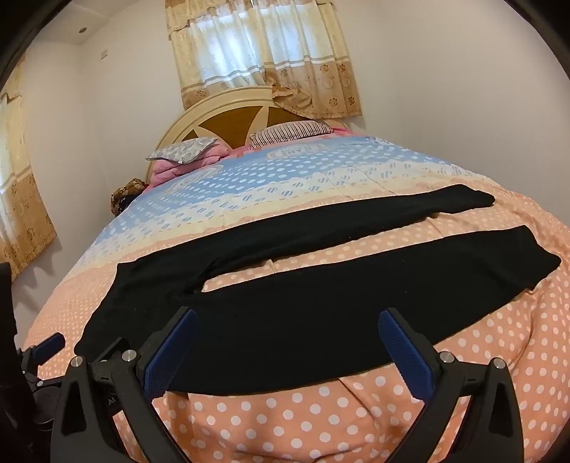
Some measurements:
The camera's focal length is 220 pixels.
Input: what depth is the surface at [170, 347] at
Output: 2.8 inches.
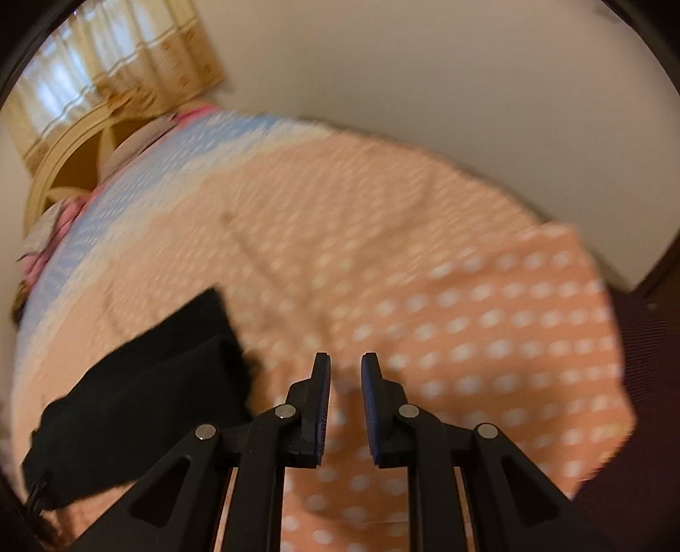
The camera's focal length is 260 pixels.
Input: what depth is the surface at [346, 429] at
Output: 5.2 inches.
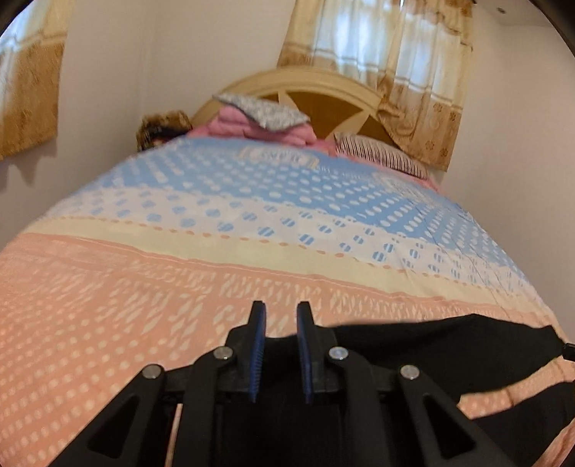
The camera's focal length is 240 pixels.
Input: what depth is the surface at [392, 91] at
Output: 54.2 inches.
